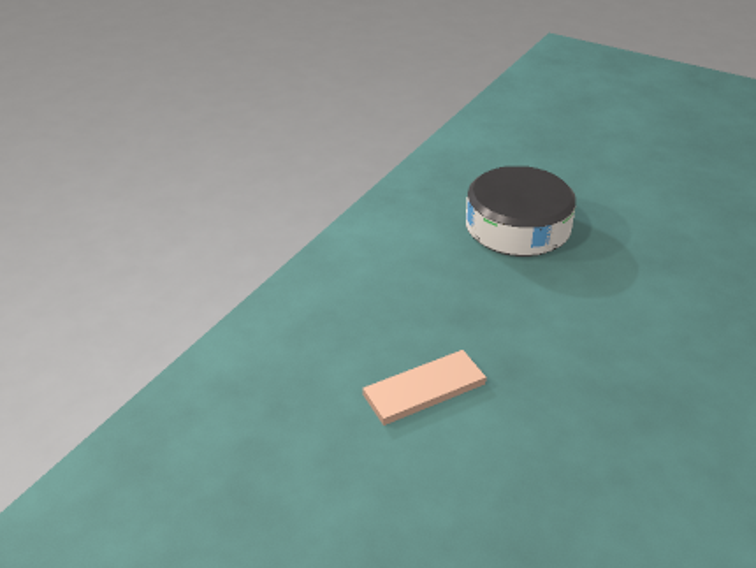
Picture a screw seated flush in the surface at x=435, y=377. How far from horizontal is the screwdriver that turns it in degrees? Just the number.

90

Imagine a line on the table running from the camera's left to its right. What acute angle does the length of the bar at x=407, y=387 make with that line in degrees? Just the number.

27

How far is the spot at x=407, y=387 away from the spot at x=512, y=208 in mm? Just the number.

180

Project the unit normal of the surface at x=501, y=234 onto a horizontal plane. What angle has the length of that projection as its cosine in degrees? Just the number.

0

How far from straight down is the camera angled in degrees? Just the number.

51

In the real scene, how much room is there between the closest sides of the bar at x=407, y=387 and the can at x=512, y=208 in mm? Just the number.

116

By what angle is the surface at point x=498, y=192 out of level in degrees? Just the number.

0

